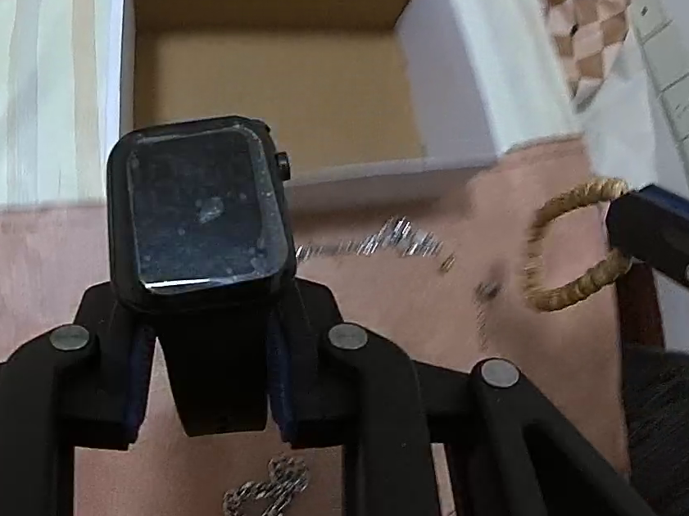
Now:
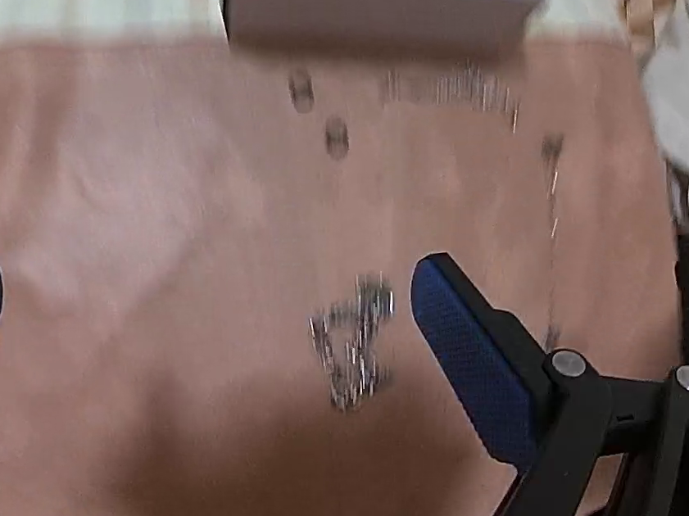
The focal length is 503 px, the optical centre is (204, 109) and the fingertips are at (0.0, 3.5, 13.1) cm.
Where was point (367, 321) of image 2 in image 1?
[282, 494]
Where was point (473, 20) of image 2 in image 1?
[406, 186]
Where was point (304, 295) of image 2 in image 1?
[216, 474]
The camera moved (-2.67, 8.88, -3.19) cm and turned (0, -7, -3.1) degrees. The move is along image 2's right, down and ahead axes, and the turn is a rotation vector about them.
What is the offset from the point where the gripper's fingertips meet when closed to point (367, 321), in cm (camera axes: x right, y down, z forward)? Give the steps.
In image 1: (282, 494)
Lens distortion: too large to triangulate
Depth by eye ≈ 22.1 cm
Right of the camera ≈ 8.0 cm
Down from the camera ≈ 10.3 cm
Offset = (right, down, depth) − fingertips = (8.0, 10.3, 22.1) − (0.0, 3.5, 13.1) = (8.0, 6.8, 9.0) cm
Between the fingers? no
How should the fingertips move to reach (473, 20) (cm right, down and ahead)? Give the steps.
In image 1: (406, 186)
Lens distortion: too large to triangulate
Depth by eye ≈ 24.1 cm
Right of the camera ≈ 14.5 cm
Down from the camera ≈ -4.8 cm
Offset = (right, down, depth) − fingertips = (14.5, -4.8, 24.1) − (0.0, 3.5, 13.1) = (14.5, -8.3, 11.0) cm
Between the fingers? no
